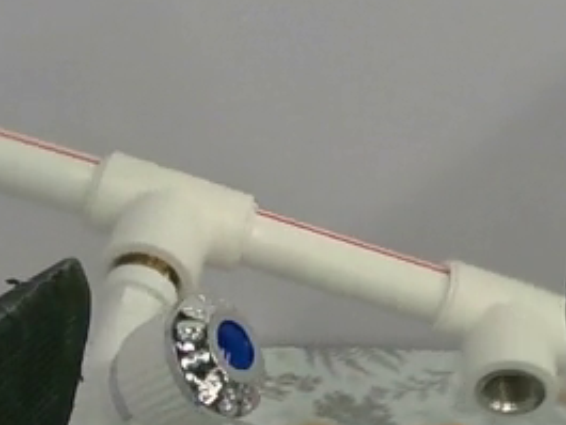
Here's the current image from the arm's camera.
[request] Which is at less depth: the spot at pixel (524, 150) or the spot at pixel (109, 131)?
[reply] the spot at pixel (109, 131)
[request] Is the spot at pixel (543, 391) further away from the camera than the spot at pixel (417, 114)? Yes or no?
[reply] no
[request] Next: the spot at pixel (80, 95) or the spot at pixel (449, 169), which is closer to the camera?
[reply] the spot at pixel (80, 95)
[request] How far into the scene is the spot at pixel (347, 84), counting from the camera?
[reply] approx. 69.7 cm
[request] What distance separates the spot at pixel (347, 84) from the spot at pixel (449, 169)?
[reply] approx. 15.2 cm
